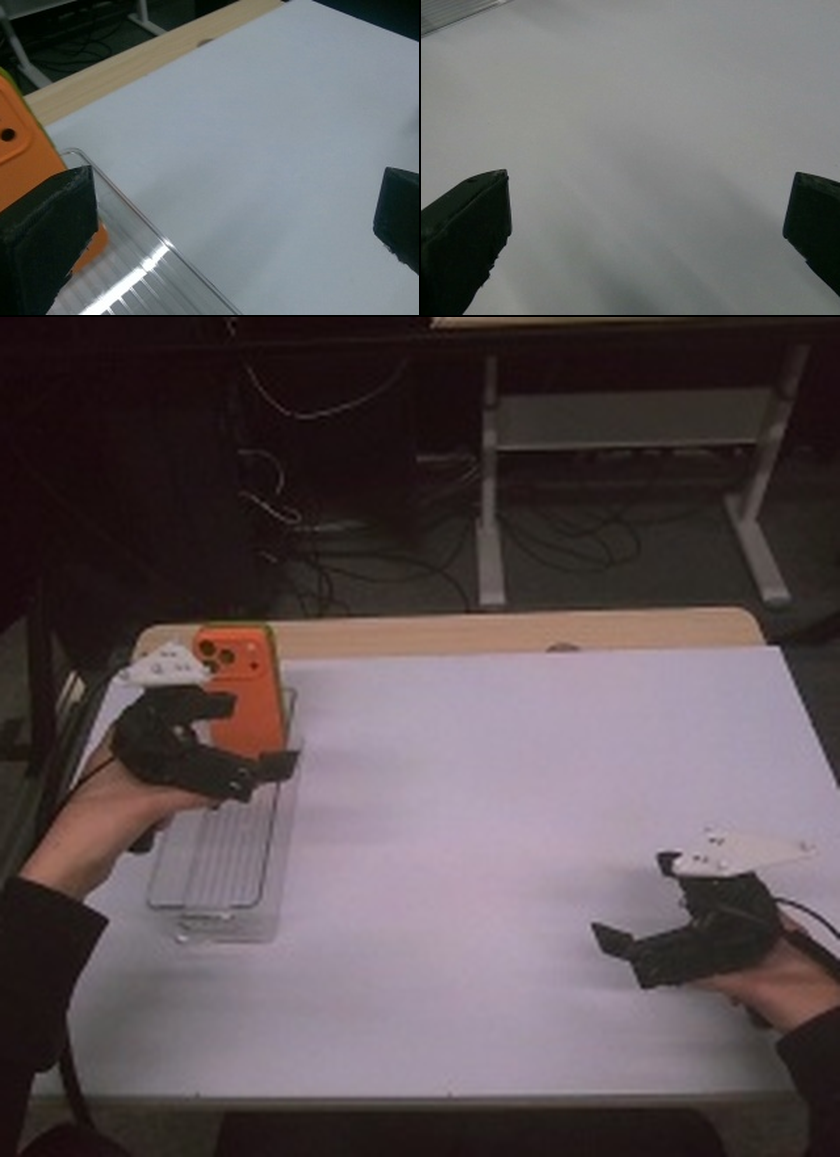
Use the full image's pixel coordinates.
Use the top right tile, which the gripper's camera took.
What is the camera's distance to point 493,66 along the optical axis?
243 mm

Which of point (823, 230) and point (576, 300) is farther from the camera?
point (576, 300)

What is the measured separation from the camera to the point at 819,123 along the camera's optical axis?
187 millimetres

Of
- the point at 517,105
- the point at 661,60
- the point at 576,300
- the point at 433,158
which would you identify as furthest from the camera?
the point at 661,60

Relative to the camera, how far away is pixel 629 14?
0.287 metres

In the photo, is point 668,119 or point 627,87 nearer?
point 668,119

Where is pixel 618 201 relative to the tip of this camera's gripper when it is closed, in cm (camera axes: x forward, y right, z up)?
(4.6, -1.1, -1.8)

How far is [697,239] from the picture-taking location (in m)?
0.144

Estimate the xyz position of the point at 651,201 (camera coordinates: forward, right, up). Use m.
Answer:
(0.158, 0.011, -0.024)

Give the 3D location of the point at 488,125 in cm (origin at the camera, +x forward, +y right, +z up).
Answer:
(20.0, -10.2, 2.3)

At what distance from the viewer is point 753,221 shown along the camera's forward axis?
14.9 centimetres

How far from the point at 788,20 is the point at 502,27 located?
275 mm

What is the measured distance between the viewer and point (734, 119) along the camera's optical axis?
193 mm

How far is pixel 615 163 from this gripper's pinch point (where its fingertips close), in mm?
63

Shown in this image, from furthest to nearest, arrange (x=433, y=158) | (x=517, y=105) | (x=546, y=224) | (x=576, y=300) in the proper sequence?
(x=517, y=105)
(x=433, y=158)
(x=546, y=224)
(x=576, y=300)

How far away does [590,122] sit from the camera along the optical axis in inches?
7.72

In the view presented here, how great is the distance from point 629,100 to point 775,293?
0.144 meters

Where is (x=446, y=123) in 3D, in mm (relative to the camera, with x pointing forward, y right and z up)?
(202, -135, 25)

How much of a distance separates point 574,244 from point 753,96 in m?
0.158

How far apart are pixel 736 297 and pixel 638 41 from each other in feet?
0.698

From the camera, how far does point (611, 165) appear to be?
0.174 meters

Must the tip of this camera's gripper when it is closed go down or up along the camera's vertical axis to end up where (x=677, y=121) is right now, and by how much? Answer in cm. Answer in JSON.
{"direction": "up", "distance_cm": 3.1}

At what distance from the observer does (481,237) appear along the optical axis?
0.072m

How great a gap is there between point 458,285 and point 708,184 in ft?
0.430

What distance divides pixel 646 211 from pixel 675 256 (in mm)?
27

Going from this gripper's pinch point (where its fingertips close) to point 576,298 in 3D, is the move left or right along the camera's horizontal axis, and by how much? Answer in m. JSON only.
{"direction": "left", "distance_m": 0.029}

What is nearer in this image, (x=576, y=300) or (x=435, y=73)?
(x=576, y=300)
